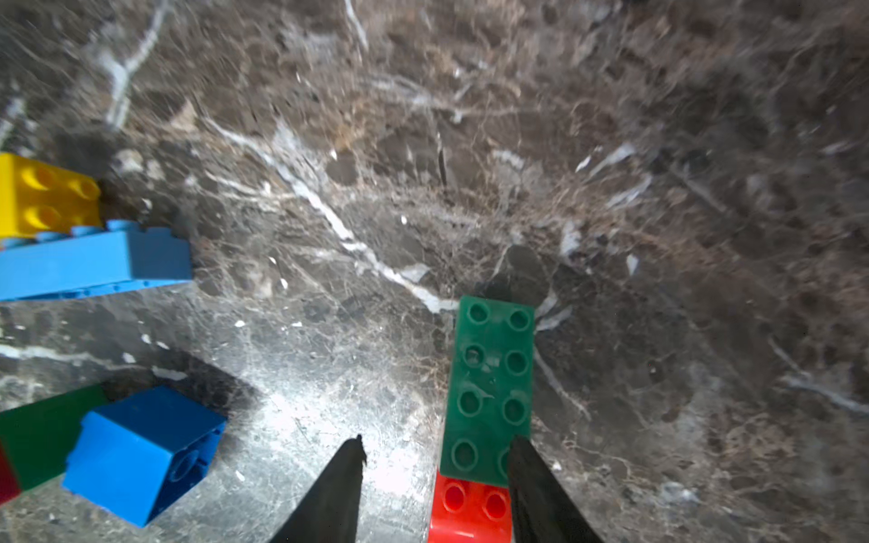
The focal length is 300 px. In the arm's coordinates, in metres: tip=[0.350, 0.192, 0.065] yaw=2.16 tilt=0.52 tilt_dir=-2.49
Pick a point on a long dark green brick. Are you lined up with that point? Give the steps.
Long dark green brick: pixel (492, 390)
Where the gripper would land: (435, 396)
Error right in the image ≈ 0.022 m
Error up in the image ≈ 0.013 m
Image right, in the arm's axes = (cos(yaw), sin(yaw)) = (cos(2.16), sin(2.16)) = (-0.556, 0.831)
Image up, in the arm's axes = (-sin(yaw), cos(yaw)) = (-0.831, -0.556)
Move = error right * image right + error up * image up = 0.022 * (-0.556, 0.831) + 0.013 * (-0.831, -0.556) = (-0.023, 0.011) m
New position = tip + move = (0.350, 0.192) + (-0.023, 0.011) = (0.327, 0.203) m
Length of the move = sqrt((-0.023)^2 + 0.011^2) = 0.025 m
Lined up (within 0.02 m)? 0.025 >= 0.02, so no
